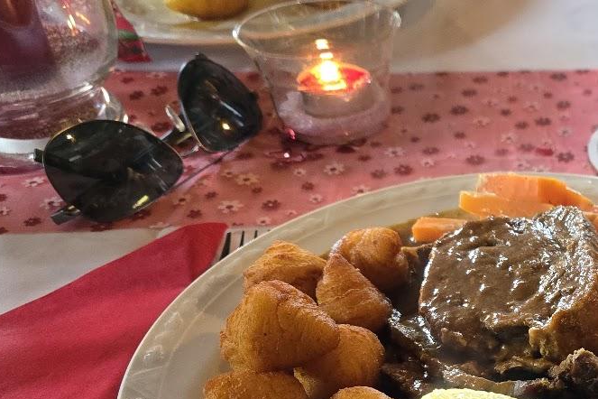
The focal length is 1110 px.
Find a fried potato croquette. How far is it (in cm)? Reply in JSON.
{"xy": [276, 329], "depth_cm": 41.5}
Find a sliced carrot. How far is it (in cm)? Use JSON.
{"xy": [499, 205], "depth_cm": 49.3}
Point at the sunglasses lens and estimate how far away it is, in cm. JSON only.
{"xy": [110, 169], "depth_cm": 58.9}
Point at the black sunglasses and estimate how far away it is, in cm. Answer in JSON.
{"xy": [145, 157], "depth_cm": 59.8}
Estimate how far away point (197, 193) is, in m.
0.60
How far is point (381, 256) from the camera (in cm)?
46.3
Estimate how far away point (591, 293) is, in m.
0.41
